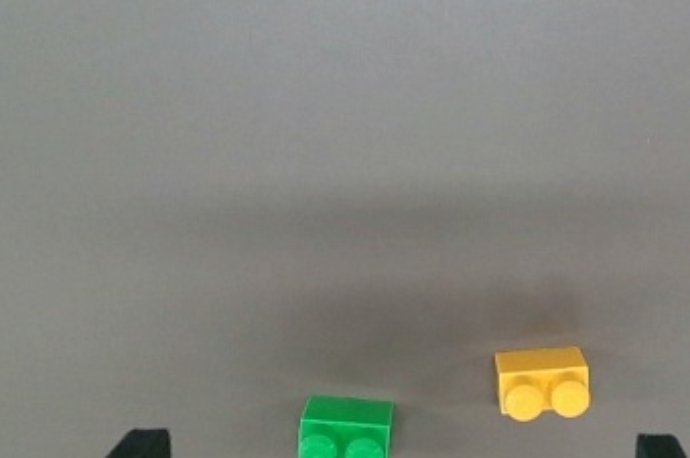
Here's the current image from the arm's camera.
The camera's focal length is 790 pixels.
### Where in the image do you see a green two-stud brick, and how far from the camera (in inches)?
column 348, row 430, 21.3 inches

